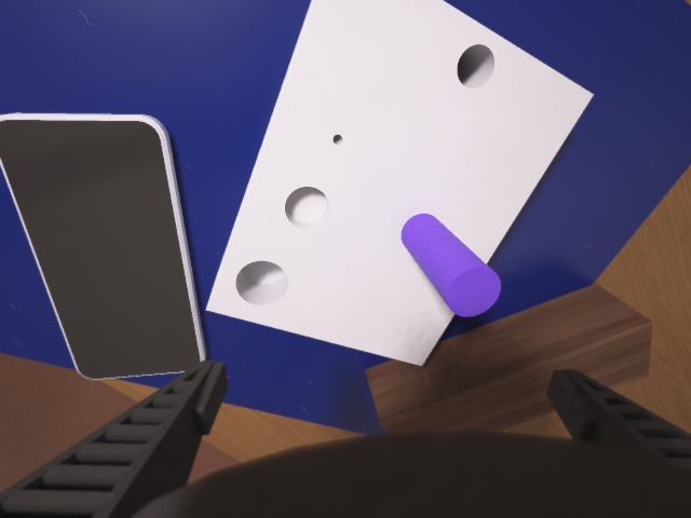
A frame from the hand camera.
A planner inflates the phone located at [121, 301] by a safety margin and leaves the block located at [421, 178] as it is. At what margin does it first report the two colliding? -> 0.012 m.
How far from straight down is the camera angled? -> 28 deg.
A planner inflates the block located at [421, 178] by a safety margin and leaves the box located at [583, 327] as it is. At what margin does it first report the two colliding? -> 0.018 m.
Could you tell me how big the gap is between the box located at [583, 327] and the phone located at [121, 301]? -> 0.101 m.
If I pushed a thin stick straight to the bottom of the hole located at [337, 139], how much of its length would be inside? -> 0.008 m.
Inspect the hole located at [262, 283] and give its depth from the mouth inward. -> 0.021 m.
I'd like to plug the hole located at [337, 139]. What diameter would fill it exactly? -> 0.004 m.
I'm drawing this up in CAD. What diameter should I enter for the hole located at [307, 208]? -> 0.019 m.
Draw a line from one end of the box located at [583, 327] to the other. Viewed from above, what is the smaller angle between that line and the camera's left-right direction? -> 19 deg.
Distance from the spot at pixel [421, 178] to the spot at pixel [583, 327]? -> 0.144 m.
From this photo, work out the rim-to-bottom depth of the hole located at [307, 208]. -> 0.009 m.
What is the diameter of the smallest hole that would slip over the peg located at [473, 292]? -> 0.020 m.
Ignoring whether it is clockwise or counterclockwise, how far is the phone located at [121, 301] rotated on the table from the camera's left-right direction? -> 89 deg.
